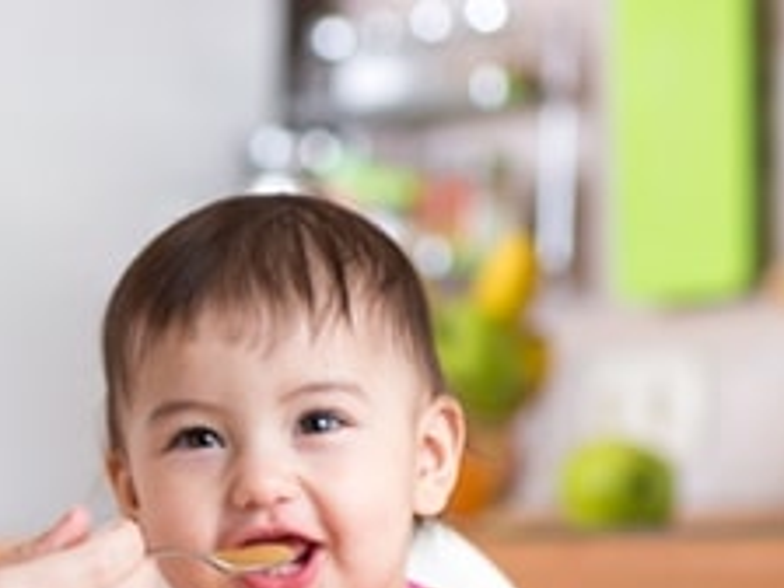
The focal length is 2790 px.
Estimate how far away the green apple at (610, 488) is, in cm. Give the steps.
Edges: (558, 483), (676, 483)
Real size: about 11.4 cm
Apparent size = 676 - 558 = 118 px
Distance from the camera = focal length * real size / apparent size = 2790 * 11.4 / 118 = 269.5 cm
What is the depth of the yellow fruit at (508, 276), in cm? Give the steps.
Edges: (529, 235), (488, 317)
Real size: about 9.9 cm
Apparent size = sqrt((529 - 488)^2 + (317 - 235)^2) = 92 px
Distance from the camera = focal length * real size / apparent size = 2790 * 9.9 / 92 = 300.2 cm
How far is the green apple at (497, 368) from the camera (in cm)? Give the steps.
Edges: (476, 305), (476, 419)
Real size: about 12.0 cm
Apparent size = 419 - 305 = 114 px
Distance from the camera = focal length * real size / apparent size = 2790 * 12.0 / 114 = 293.7 cm
